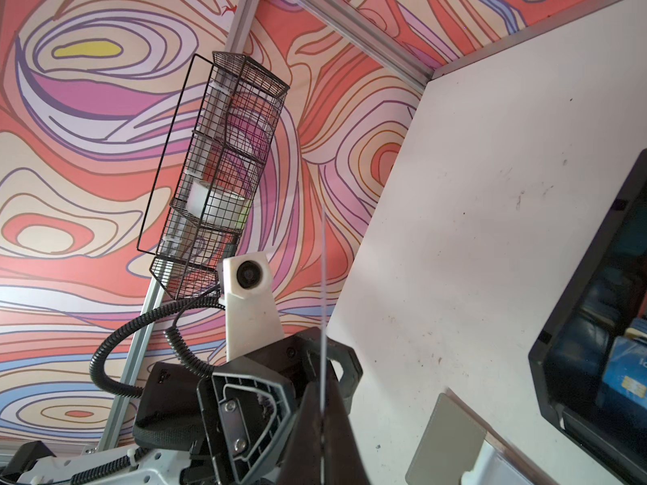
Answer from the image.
Input: Find the depth of the point at (508, 241).
Output: About 30.7 cm.
Input: Tell me how far into the scene the point at (542, 382) sits, measured from the camera.
Output: About 18.4 cm.
Input: Tell me which of the point at (525, 24) and the point at (643, 211) sits nearer to the lens.
Output: The point at (643, 211).
